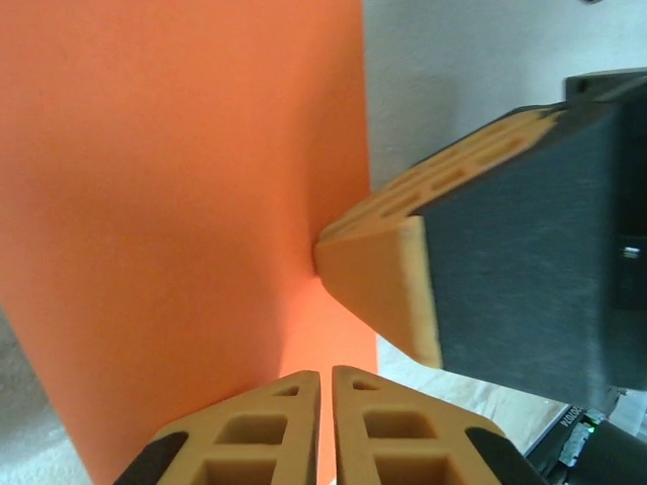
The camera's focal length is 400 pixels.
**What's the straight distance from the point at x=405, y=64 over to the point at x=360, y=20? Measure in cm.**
2.0 cm

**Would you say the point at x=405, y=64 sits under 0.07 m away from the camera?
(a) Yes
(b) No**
(b) No

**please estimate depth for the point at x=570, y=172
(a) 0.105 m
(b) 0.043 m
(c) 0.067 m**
(c) 0.067 m

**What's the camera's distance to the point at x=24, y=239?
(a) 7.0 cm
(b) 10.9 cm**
(a) 7.0 cm

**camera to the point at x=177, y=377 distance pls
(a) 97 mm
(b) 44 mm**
(a) 97 mm

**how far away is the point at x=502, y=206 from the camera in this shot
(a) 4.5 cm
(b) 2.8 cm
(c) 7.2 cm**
(c) 7.2 cm

